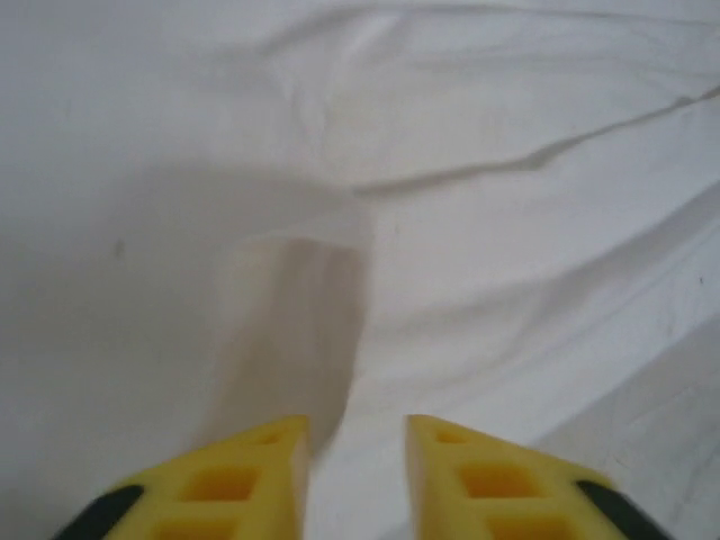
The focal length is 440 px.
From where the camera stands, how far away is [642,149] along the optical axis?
0.764 feet

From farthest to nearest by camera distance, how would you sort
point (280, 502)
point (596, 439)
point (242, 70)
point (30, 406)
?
point (596, 439) > point (242, 70) > point (30, 406) > point (280, 502)

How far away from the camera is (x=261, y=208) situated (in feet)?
0.47

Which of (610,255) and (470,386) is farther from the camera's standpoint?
(610,255)

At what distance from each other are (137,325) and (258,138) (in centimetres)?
6.9

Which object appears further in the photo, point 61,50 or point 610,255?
point 610,255

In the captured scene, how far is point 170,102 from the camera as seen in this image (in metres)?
0.13

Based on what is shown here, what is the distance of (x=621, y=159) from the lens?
22.4 cm

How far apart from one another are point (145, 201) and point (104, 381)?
5.2 cm

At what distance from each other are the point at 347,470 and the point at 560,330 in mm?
116

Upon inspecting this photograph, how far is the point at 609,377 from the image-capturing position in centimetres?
21.6

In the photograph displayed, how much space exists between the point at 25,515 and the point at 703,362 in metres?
0.32

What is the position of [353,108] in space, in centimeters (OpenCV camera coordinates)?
(0.0, -5.9, 15.9)

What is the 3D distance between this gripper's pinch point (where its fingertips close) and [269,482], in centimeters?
3.2

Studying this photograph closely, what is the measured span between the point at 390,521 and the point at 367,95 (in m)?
0.16

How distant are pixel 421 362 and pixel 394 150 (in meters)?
0.08

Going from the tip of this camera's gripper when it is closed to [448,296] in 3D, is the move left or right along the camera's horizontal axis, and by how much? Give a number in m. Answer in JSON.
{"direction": "right", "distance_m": 0.036}

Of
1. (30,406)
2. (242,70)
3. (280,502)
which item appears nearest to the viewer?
(280,502)

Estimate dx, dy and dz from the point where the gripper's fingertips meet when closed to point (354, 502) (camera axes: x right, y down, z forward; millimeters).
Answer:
(0, 45, 61)

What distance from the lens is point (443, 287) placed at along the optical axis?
6.76 inches

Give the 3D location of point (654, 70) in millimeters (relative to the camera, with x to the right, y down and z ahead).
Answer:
(165, -110, 240)

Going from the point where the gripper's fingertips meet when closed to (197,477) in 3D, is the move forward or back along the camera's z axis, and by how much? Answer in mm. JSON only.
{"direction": "back", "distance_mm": 24}

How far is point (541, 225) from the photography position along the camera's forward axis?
0.647 feet

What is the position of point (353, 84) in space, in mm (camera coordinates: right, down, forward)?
(0, -68, 159)

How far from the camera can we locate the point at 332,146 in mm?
155

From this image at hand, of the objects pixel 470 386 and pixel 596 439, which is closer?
pixel 470 386

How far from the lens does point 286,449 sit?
0.242ft
